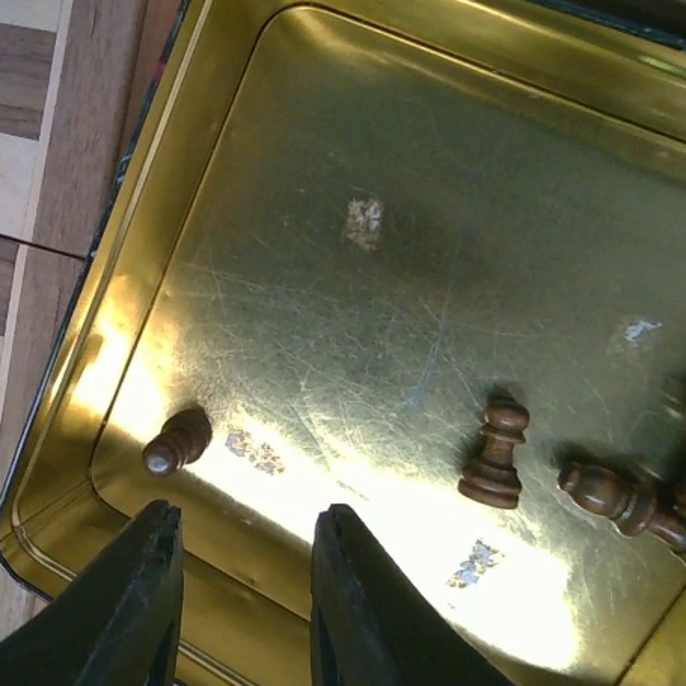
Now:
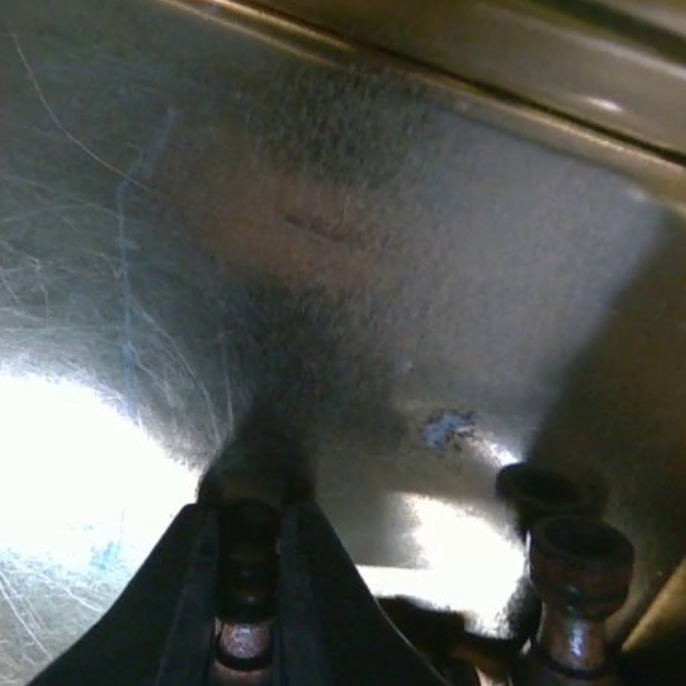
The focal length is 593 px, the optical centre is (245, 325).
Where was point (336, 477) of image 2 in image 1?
[568, 355]
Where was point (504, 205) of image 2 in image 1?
[685, 202]
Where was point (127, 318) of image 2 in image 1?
[458, 250]
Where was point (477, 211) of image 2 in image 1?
[669, 204]
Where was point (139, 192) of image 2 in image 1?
[478, 182]
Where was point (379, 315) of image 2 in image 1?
[605, 258]
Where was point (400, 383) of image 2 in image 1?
[614, 300]
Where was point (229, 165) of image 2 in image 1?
[530, 171]
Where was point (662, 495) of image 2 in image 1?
out of view
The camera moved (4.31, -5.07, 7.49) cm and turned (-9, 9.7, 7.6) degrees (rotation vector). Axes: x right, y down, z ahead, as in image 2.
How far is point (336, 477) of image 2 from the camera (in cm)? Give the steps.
In image 1: (568, 355)
Lens distortion: small
With the camera's turn undone = (568, 355) rotated by (9, -9.7, -7.6) degrees = (445, 229)
Parallax in y = 229 - 477 = -248 px
Pixels from centre = 229 - 325 = -96 px
Depth = (focal length · move down - pixels from centre · move ahead) / parallax = (593 · (-5.07) - (-96) · 7.49) / (-248) = (-3006.51 - (-719.04)) / (-248) = -2287.47 / (-248) = 9.2 cm
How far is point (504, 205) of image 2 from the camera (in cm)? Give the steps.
In image 1: (685, 202)
Lens distortion: too large to triangulate
Estimated depth ≈ 7.8 cm
